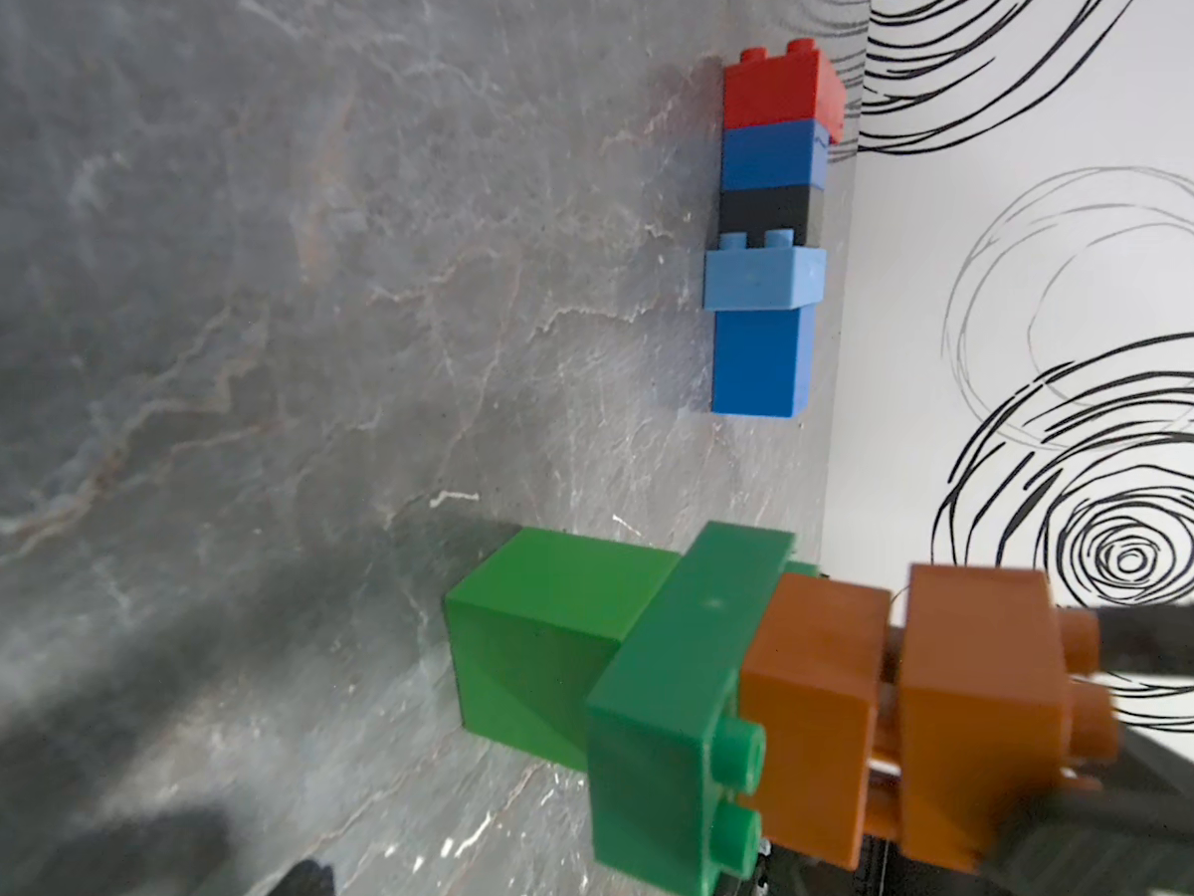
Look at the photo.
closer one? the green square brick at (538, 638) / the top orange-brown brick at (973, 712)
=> top orange-brown brick
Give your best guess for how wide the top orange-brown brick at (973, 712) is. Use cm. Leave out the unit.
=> 2.7
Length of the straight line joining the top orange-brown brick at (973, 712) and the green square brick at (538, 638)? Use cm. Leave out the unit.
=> 6.8
